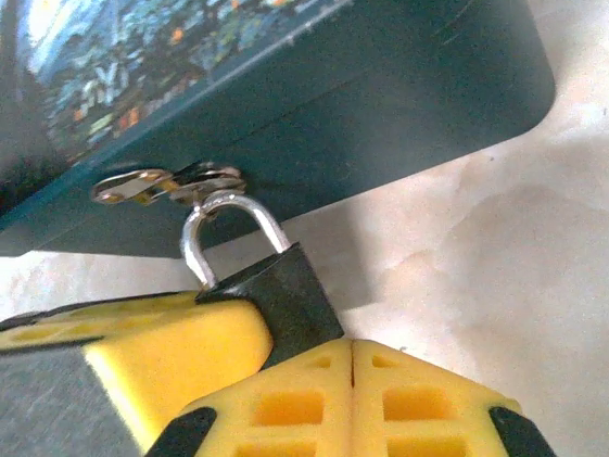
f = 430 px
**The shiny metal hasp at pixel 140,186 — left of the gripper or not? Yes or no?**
yes

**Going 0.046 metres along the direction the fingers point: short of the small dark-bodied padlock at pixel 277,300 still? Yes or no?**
no

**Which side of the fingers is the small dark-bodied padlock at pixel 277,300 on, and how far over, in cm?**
left by 1.9

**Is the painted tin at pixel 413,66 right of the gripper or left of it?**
right

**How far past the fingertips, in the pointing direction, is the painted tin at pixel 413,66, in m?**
0.007

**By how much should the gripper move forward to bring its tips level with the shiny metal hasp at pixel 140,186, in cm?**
1.7

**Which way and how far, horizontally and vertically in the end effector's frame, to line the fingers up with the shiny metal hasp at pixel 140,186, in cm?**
left by 4.6, then up by 3.5

